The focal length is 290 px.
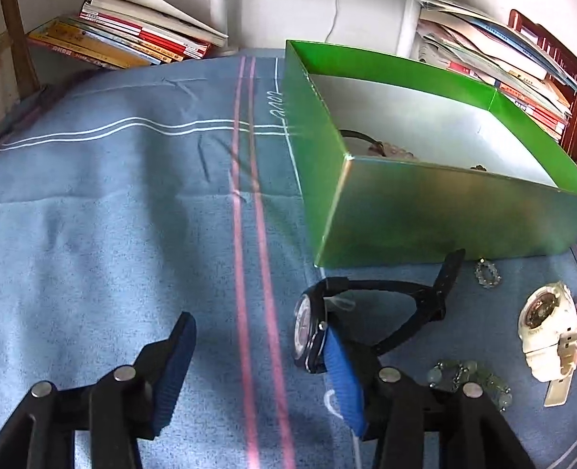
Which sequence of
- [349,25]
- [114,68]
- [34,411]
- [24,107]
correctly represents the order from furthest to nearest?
[349,25] > [114,68] > [24,107] > [34,411]

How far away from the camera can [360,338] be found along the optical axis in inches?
5.42

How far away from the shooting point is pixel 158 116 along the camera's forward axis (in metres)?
0.257

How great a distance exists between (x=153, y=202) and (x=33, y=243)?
0.319 ft

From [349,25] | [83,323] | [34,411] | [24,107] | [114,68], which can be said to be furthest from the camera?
[349,25]

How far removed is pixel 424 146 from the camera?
0.875 ft

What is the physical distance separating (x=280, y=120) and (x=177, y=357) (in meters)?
0.234

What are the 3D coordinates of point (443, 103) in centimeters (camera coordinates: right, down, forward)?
(18.8, -15.5, 28.9)

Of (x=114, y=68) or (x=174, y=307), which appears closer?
(x=174, y=307)

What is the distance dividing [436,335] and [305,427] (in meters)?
0.086

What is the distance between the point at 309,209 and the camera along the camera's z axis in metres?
0.175

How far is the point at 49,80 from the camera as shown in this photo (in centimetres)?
31.6

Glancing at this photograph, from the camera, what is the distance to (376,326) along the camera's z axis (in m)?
0.143

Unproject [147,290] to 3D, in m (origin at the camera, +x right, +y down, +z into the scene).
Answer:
(-0.073, 0.029, 0.139)

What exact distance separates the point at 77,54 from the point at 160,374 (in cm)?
48.2

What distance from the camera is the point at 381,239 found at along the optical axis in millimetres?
144

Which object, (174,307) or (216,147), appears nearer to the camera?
(174,307)

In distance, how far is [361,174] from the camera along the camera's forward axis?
11.0cm

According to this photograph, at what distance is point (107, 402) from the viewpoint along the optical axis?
55 millimetres

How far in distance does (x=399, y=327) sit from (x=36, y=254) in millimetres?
230

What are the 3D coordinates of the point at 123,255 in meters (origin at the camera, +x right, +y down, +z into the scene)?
(-0.095, 0.012, 0.151)

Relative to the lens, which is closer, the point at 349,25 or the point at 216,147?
the point at 216,147

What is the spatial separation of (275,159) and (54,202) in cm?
18.0
